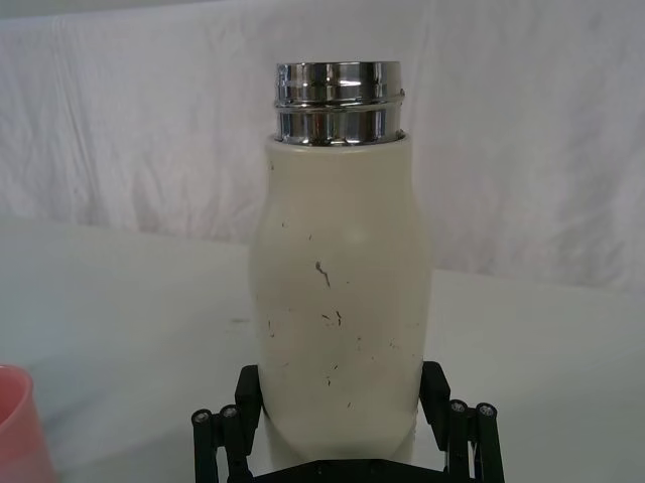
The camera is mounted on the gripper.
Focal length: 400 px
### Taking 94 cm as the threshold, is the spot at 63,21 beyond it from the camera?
No

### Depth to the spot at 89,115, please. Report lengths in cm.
Approximately 63.4 cm

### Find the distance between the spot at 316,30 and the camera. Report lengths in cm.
Approximately 47.4 cm

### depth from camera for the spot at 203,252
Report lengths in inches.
Approximately 21.5 in

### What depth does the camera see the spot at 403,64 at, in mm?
Approximately 458 mm

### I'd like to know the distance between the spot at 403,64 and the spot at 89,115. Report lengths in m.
Approximately 0.503 m

